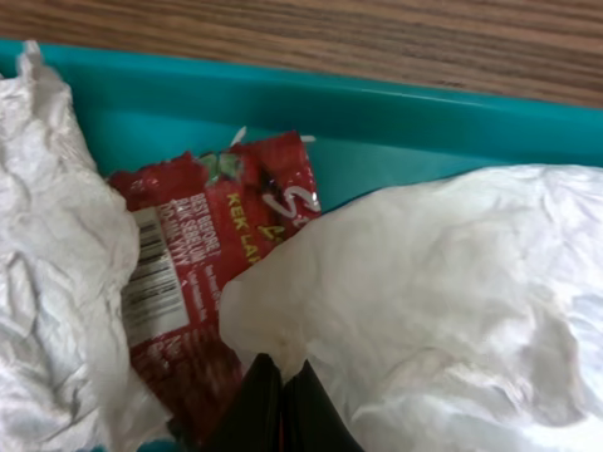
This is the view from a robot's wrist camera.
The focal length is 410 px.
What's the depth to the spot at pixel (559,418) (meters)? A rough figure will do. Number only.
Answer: 0.11
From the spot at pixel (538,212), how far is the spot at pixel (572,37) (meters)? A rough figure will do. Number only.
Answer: 0.06
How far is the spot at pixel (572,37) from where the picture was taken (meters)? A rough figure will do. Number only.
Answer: 0.13
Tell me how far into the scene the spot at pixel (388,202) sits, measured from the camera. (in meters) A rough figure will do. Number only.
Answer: 0.11
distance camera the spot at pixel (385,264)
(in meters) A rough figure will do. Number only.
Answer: 0.11
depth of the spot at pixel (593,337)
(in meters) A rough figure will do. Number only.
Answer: 0.11
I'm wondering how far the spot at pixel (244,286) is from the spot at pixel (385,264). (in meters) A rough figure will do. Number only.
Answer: 0.04
